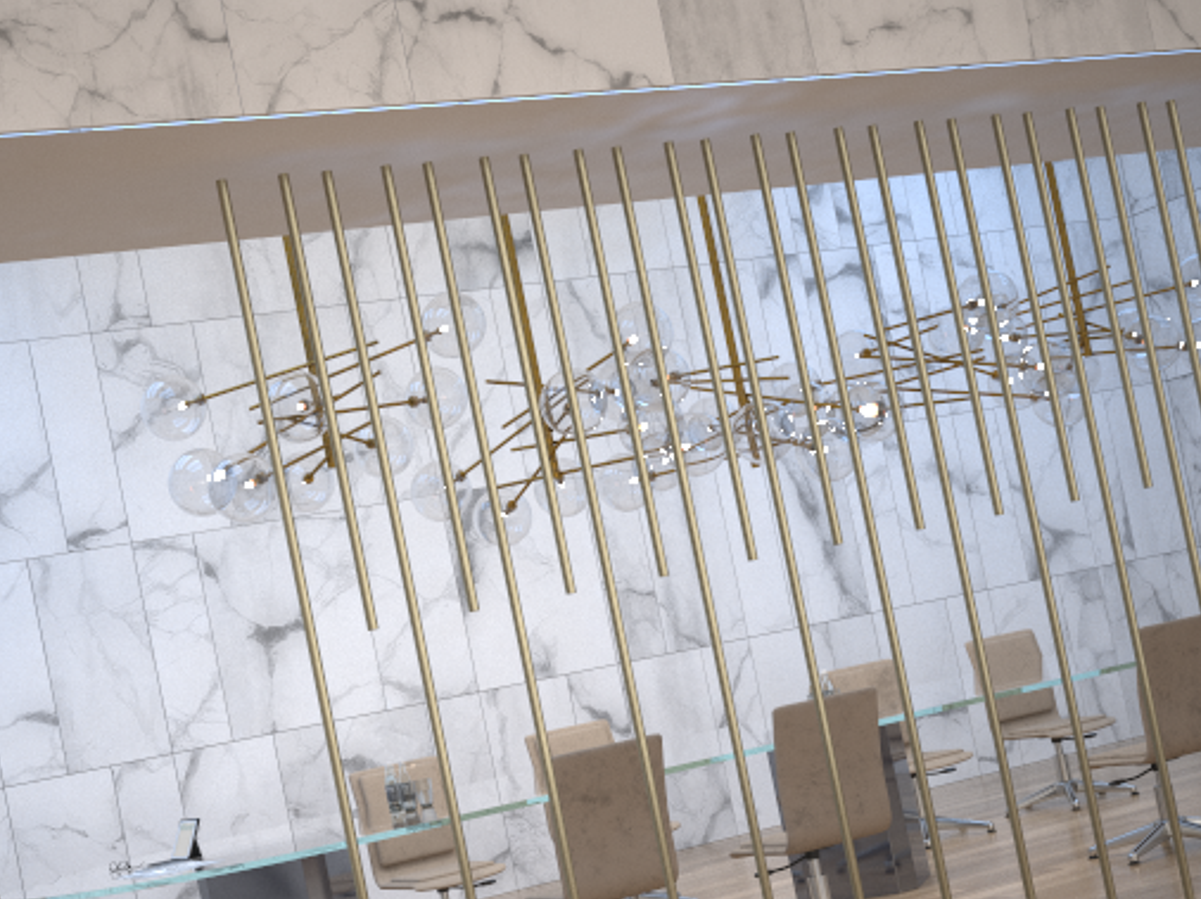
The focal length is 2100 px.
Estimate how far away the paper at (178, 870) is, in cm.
803.3
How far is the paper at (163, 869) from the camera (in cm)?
824.1
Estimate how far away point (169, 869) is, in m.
8.129
